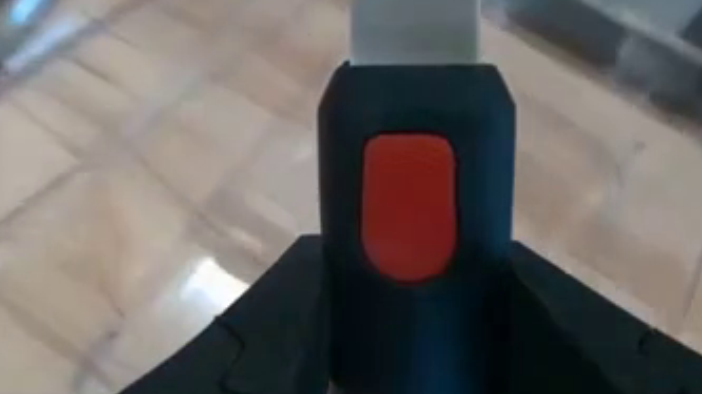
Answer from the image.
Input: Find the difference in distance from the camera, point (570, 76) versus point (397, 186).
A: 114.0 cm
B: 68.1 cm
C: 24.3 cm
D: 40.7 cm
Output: C
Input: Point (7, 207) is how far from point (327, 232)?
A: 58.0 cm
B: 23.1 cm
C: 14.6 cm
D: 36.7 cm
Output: B
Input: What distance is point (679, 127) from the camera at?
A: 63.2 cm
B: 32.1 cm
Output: B
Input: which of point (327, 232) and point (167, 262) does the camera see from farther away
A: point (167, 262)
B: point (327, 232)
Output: A
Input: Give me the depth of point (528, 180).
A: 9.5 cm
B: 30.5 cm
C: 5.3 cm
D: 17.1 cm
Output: B
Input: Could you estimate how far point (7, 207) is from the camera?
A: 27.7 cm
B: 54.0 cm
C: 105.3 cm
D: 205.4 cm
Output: A
